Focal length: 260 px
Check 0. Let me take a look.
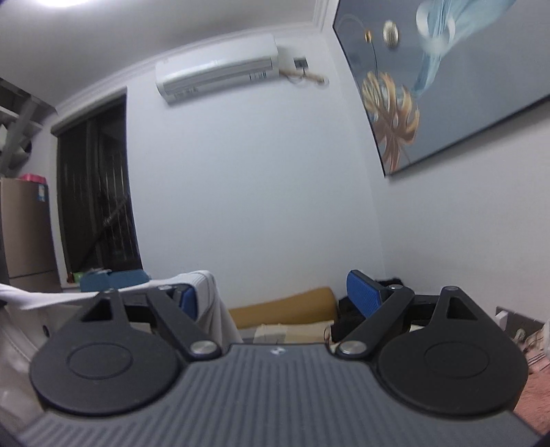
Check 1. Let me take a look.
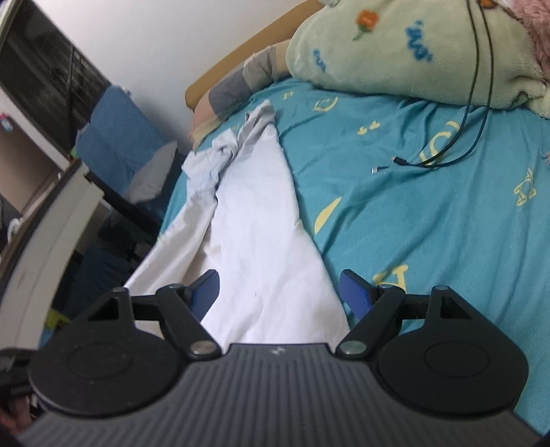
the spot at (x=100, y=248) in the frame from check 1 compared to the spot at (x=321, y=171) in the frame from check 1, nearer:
The spot at (x=321, y=171) in the frame from check 1
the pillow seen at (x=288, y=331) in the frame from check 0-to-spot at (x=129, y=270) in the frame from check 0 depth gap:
40 cm
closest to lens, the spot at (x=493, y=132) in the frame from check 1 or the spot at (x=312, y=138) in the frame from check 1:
The spot at (x=493, y=132) in the frame from check 1
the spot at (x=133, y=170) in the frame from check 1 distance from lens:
140 cm
